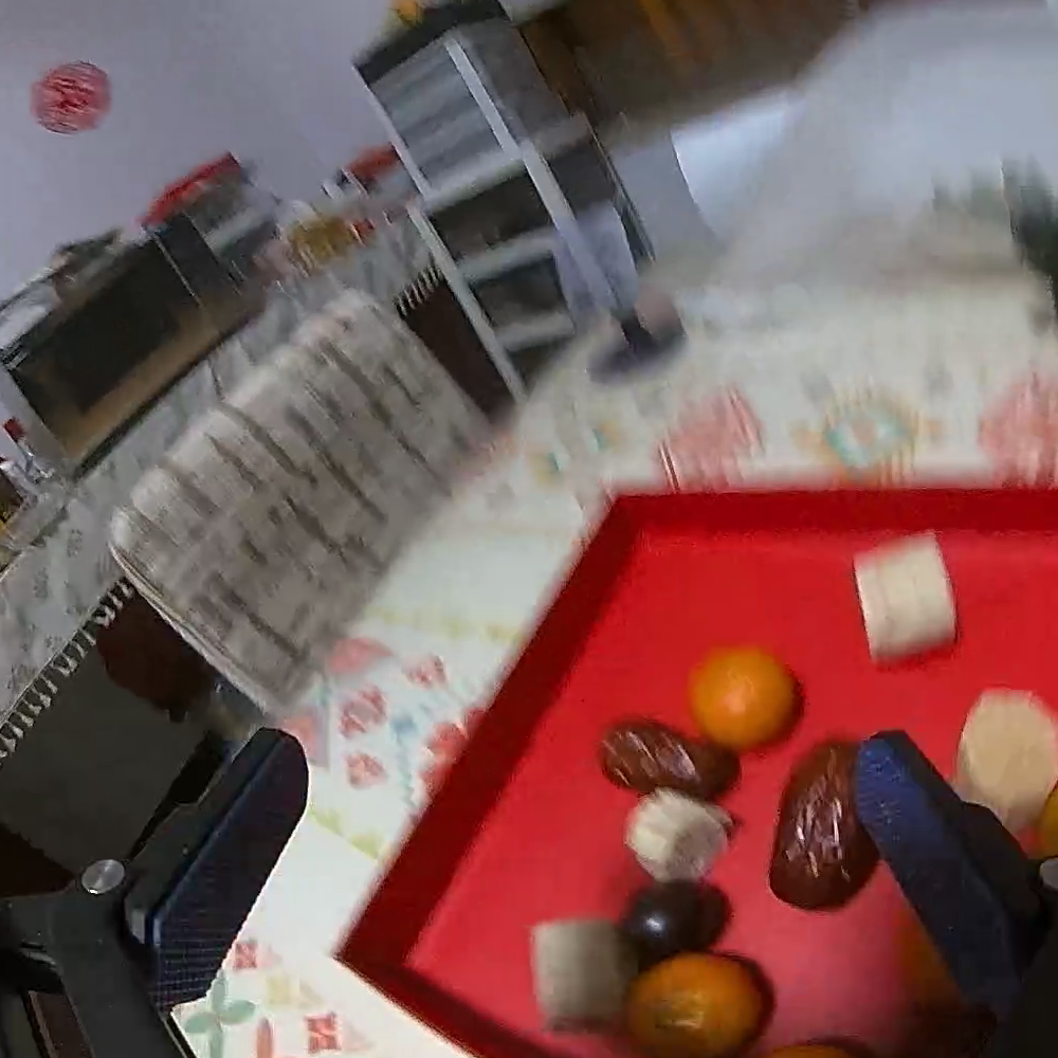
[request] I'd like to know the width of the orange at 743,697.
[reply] 0.035m
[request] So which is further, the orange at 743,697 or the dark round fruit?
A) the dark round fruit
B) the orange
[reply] B
